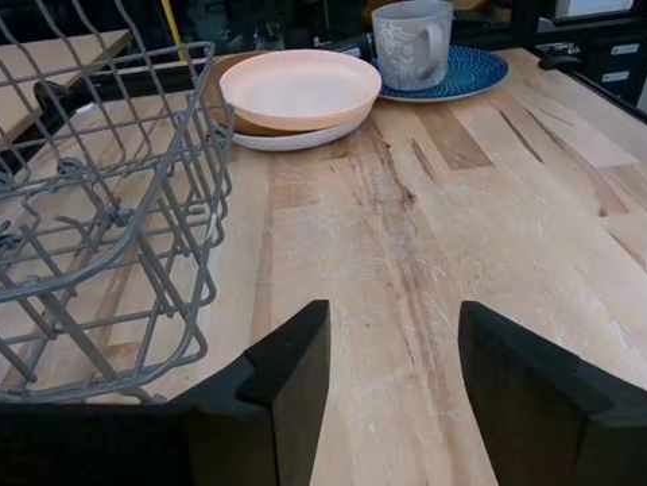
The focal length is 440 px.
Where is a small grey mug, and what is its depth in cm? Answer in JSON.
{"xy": [410, 42], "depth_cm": 53.4}
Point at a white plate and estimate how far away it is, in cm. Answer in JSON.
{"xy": [301, 139], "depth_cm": 46.2}
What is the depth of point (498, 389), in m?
0.080
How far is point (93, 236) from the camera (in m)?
0.386
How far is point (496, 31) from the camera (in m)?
0.671
